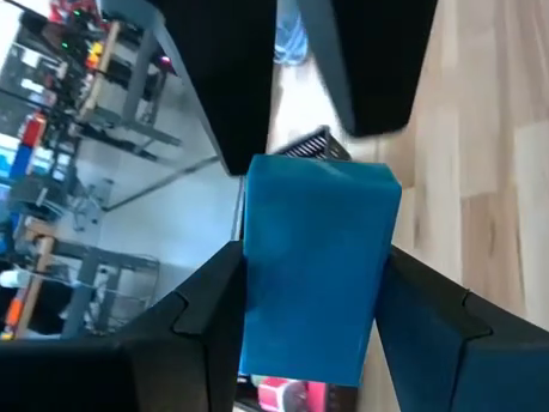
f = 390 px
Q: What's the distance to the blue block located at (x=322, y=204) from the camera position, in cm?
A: I'd say 8.5 centimeters.
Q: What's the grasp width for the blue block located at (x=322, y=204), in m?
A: About 0.032 meters.
